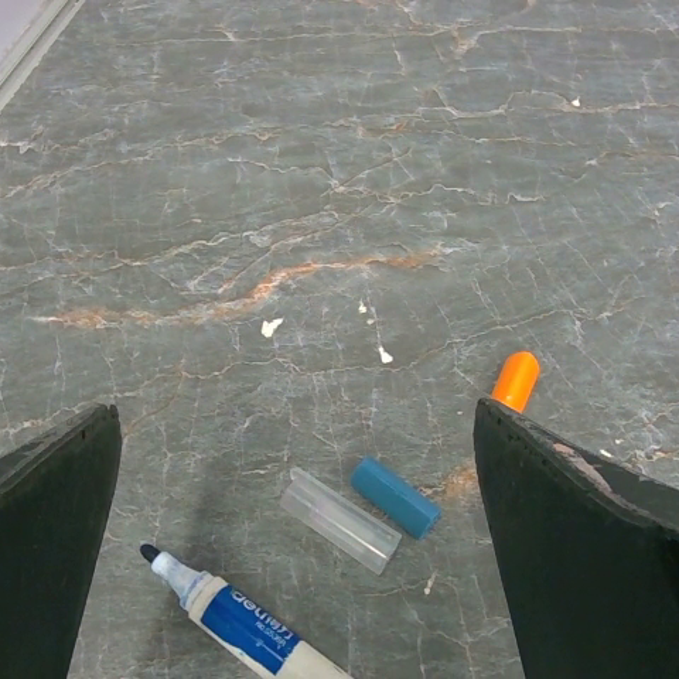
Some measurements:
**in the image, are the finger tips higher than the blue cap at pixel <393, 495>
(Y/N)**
Y

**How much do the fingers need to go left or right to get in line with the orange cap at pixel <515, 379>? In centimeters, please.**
right: 7.9 cm

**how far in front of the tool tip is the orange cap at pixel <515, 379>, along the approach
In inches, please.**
approx. 1.9 in

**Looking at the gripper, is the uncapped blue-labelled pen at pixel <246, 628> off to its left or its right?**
left

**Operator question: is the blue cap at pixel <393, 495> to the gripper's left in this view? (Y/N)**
N

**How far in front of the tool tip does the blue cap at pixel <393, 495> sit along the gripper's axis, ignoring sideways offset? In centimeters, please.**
approx. 0.7 cm

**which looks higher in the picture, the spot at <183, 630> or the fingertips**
the fingertips

